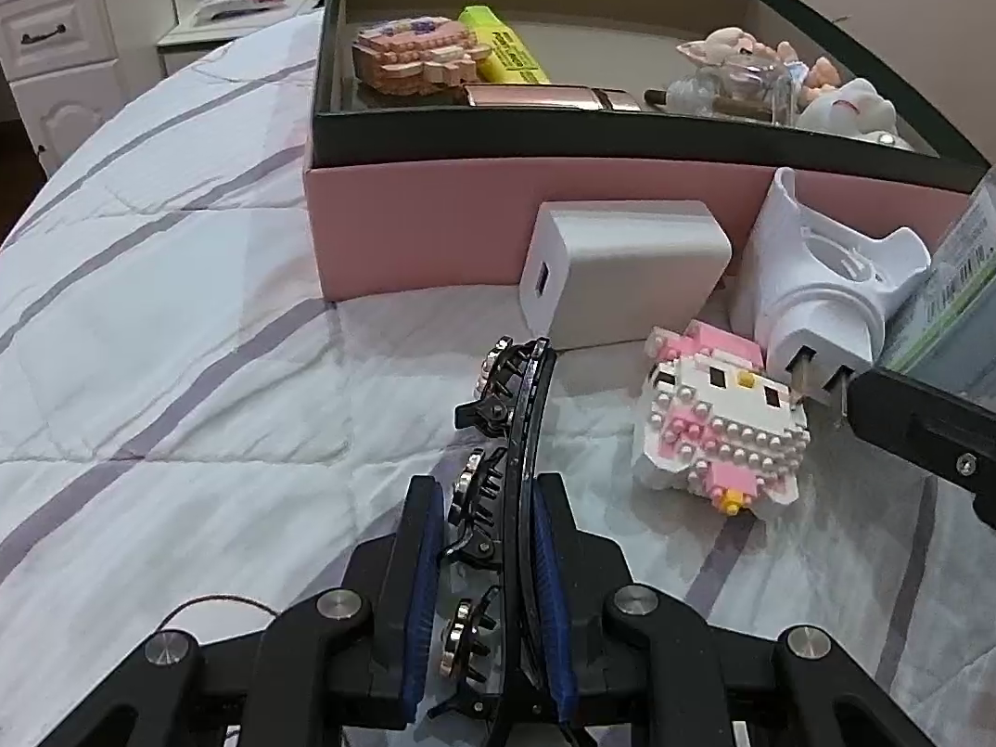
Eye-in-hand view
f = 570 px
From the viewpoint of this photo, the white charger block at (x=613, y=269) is 13.7 centimetres away.
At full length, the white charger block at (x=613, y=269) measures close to 5.5 centimetres.
